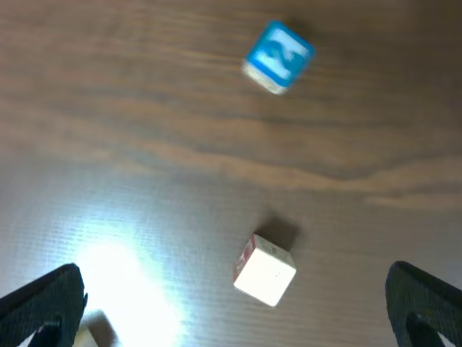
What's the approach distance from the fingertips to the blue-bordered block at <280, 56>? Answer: Something like 12.2 centimeters.
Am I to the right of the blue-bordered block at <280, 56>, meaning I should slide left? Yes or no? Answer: no
